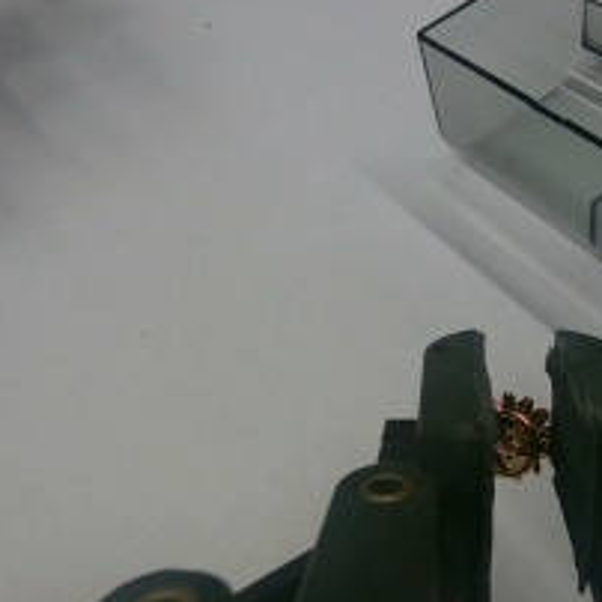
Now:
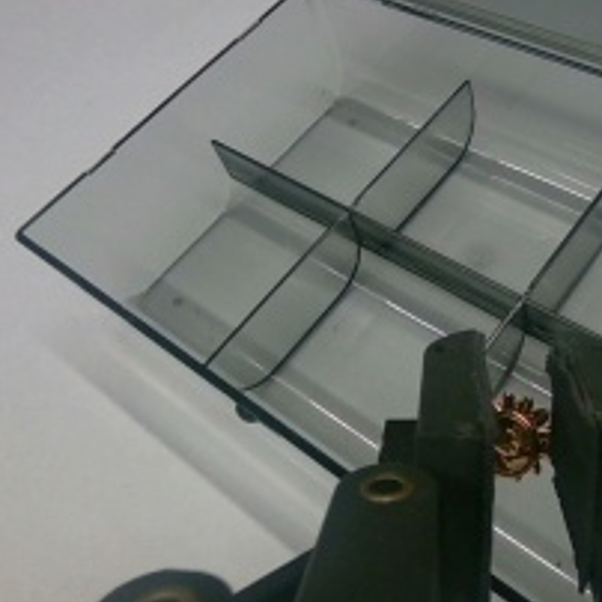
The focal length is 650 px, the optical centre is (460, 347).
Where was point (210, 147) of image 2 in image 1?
[580, 4]
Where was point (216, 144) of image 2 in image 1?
[588, 1]
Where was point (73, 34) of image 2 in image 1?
out of view
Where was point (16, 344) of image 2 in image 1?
[335, 173]
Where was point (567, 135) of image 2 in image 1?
out of view
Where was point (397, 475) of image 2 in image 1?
on the gripper
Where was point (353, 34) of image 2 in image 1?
out of view
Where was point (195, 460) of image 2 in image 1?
[533, 311]
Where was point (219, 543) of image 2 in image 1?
hidden
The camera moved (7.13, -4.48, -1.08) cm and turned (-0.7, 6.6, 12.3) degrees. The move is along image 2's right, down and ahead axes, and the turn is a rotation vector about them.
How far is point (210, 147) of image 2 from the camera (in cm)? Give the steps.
Match in image 1: (580, 4)
Lens distortion: small
Corrected for the turn = (580, 4) rotated by (0.7, -6.6, -12.3) degrees = (429, -13)
Shift in x = 429 - 210 = 219 px
Pixels from centre = 429 - 460 = -31 px
Depth = (focal length * move right - pixels from centre * move ahead) / shift = (650 * 7.13 - (-31) * (-1.08)) / 219 = (4634.5 - 33.48) / 219 = 4601.02 / 219 = 21.0 cm
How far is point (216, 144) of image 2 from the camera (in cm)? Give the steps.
Match in image 1: (588, 1)
Lens distortion: small
Corrected for the turn = (588, 1) rotated by (0.7, -6.6, -12.3) degrees = (436, -17)
Shift in x = 436 - 216 = 220 px
Pixels from centre = 436 - 460 = -24 px
Depth = (focal length * move right - pixels from centre * move ahead) / shift = (650 * 7.13 - (-24) * (-1.08)) / 220 = (4634.5 - 25.92) / 220 = 4608.58 / 220 = 20.9 cm
